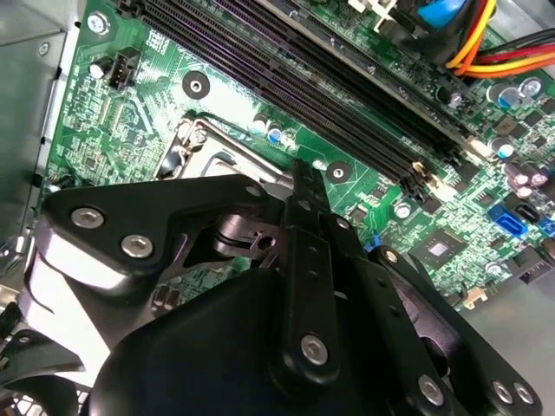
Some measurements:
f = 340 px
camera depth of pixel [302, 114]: 5.5 in
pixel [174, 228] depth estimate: 3.4 in
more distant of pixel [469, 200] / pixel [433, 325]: pixel [469, 200]
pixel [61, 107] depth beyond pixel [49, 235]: 3.3 in
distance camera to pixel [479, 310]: 7.9 in
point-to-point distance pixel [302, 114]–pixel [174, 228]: 3.1 in
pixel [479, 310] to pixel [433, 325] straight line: 5.0 in
